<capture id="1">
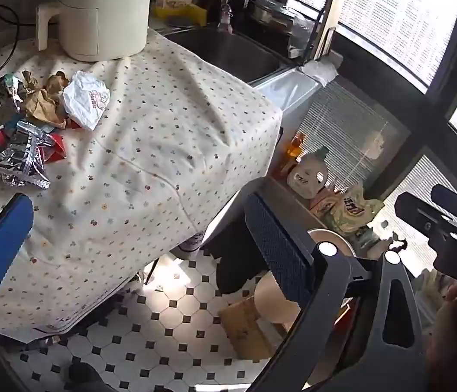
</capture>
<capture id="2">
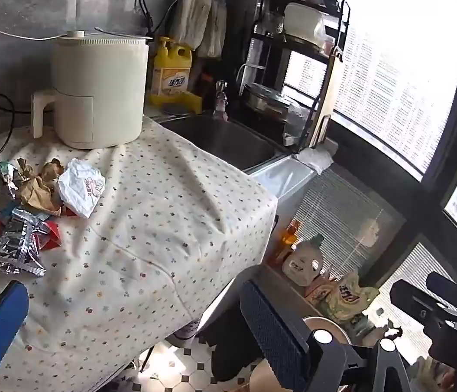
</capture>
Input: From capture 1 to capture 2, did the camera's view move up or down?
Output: up
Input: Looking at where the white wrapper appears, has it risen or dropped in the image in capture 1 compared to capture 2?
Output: risen
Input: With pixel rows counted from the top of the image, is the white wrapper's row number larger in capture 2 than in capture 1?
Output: yes
